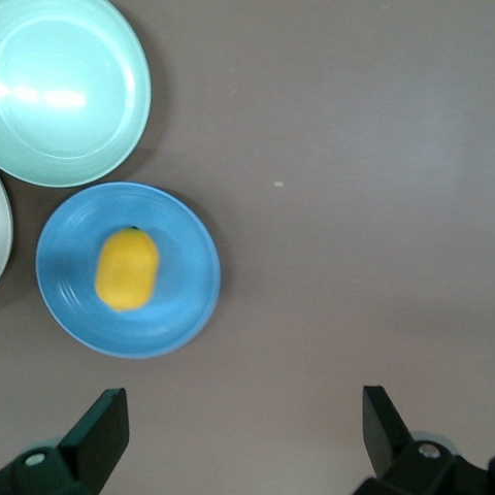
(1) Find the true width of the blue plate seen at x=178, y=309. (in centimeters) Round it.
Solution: Roughly 20 centimeters.
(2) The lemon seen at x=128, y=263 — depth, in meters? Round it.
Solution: Roughly 0.40 meters.
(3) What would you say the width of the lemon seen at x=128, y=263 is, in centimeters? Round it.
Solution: Roughly 6 centimeters.
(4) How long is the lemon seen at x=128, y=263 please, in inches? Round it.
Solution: Roughly 3 inches.
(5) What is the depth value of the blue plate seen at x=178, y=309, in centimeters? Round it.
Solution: Roughly 45 centimeters.
